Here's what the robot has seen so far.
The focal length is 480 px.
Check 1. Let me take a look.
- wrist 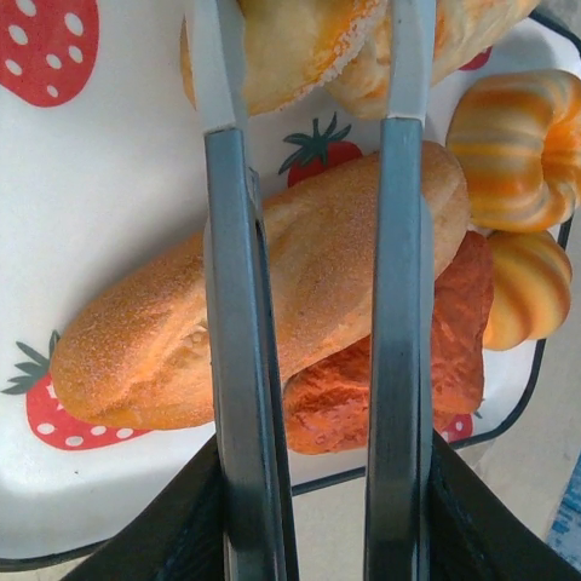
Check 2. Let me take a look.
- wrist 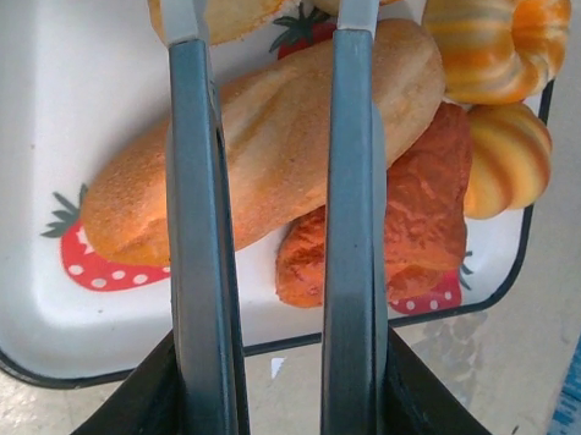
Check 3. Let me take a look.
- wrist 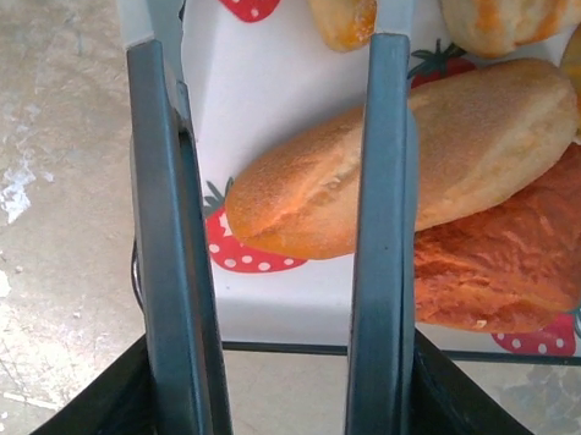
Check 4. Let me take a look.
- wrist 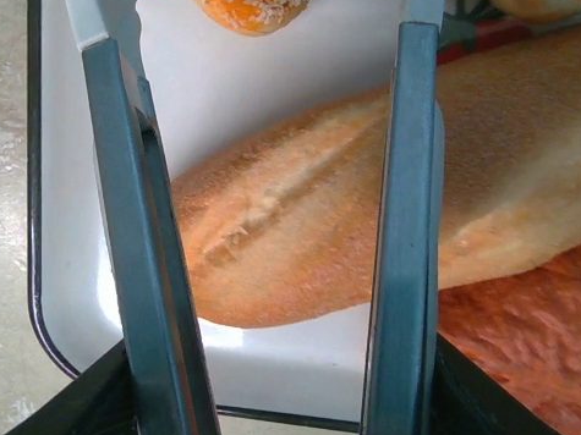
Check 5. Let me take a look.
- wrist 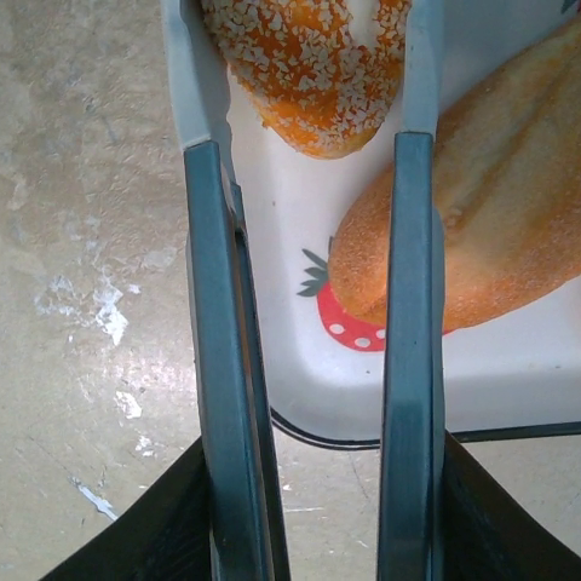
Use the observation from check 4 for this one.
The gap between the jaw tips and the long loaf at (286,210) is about 5.5 cm.
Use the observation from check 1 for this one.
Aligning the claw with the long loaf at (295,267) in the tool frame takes 1.1 cm left and 0.0 cm up.
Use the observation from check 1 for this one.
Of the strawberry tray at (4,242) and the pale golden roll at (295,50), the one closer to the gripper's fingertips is the pale golden roll.
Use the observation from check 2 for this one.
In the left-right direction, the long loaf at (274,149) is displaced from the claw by 0.3 cm left.
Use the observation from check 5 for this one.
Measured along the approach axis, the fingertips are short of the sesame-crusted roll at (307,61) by 5.6 cm.
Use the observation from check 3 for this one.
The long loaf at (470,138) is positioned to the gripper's right.
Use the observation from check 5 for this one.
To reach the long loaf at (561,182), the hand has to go right.
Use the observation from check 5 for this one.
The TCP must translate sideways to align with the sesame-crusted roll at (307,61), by 0.5 cm left.
